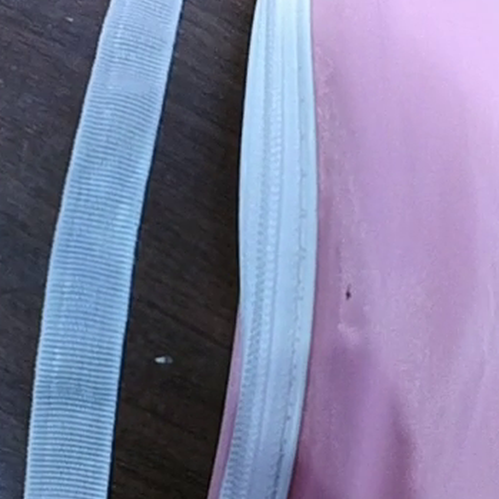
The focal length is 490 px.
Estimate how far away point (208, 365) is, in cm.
11.3
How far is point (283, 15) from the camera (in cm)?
11.8
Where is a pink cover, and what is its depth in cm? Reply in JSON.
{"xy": [475, 85], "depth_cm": 13.6}
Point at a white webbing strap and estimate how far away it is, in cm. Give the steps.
Position in the image: (87, 292)
Opposite edges: (45, 300), (127, 312)
Span in the image = sqrt((127 - 45)^2 + (312 - 300)^2) = 83 px
Physical span ≈ 1.9 cm
Depth = focal length * physical span / span in the image = 490 * 1.9 / 83 = 11.2 cm
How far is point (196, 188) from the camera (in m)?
0.114
